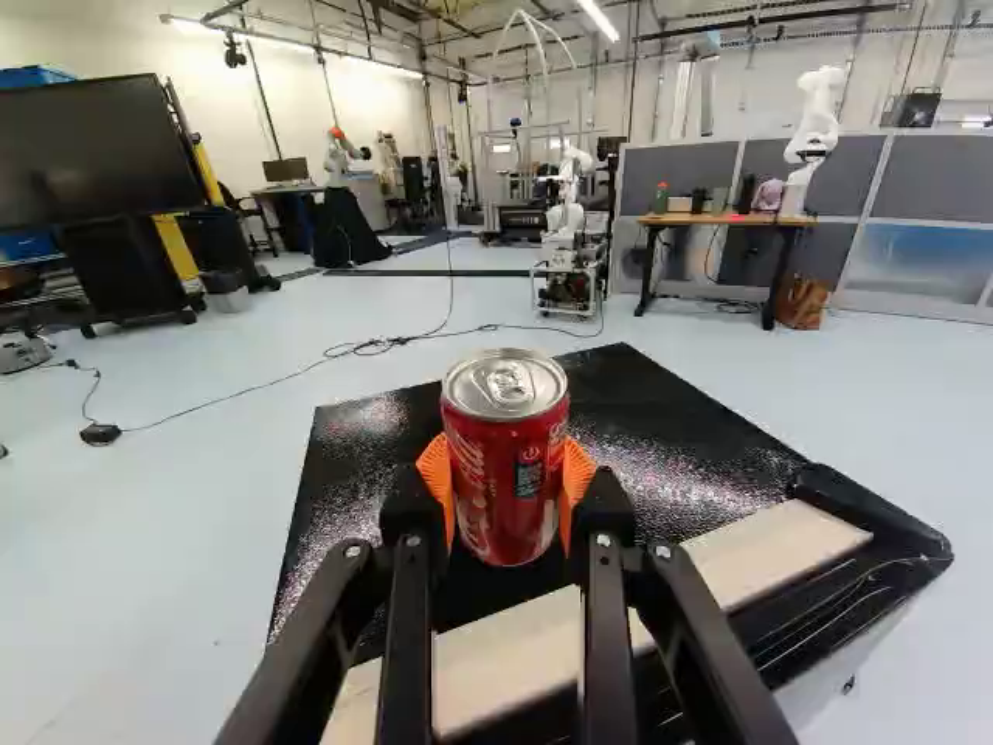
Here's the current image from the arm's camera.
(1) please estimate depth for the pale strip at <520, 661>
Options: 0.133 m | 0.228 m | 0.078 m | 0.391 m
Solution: 0.228 m
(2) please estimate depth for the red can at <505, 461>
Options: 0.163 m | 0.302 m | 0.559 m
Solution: 0.163 m
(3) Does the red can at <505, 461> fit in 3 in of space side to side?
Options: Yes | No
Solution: Yes
